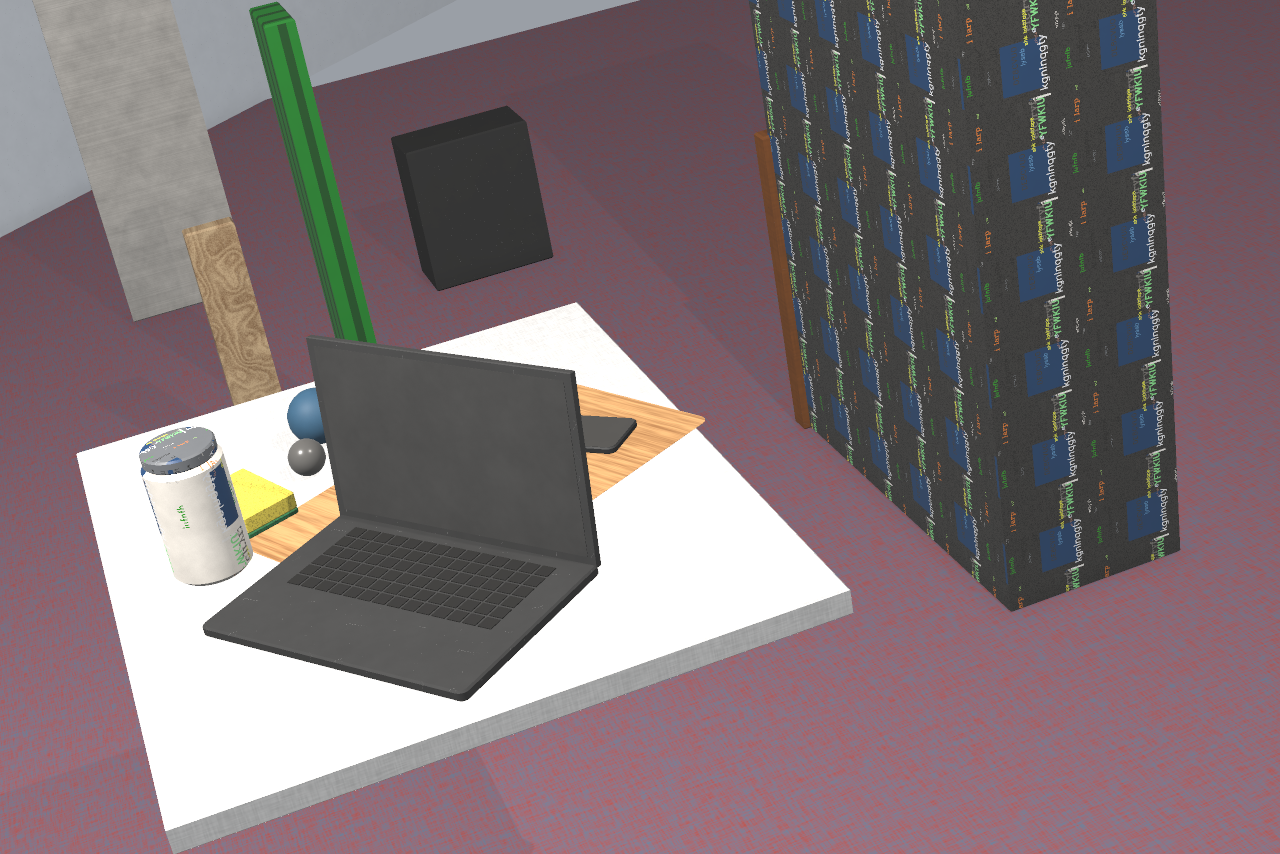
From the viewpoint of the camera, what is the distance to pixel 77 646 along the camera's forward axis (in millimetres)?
3543

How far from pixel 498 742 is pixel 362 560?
1.13 m

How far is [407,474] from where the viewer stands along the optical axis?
2.02 m

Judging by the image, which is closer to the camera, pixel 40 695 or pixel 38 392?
pixel 40 695

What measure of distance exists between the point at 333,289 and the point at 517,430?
1860 mm

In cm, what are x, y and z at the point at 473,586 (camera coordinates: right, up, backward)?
(-16.4, -15.8, -192.3)

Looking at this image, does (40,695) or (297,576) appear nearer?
(297,576)

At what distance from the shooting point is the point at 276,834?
9.699 feet

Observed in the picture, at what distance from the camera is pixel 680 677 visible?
314.4 cm

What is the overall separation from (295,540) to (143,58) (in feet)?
9.39

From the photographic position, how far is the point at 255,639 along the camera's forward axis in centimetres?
190.4

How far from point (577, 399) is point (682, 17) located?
482.3 cm

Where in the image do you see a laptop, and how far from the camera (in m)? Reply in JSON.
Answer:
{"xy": [431, 520], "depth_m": 2.024}

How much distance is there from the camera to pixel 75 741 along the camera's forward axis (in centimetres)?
327.0

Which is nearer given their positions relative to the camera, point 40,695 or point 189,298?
point 40,695

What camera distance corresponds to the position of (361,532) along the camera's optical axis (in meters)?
2.06

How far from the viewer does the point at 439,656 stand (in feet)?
5.98

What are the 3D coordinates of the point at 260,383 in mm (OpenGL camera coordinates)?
(-747, 86, -3830)

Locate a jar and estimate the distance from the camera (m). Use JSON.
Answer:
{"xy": [195, 506], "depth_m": 1.988}
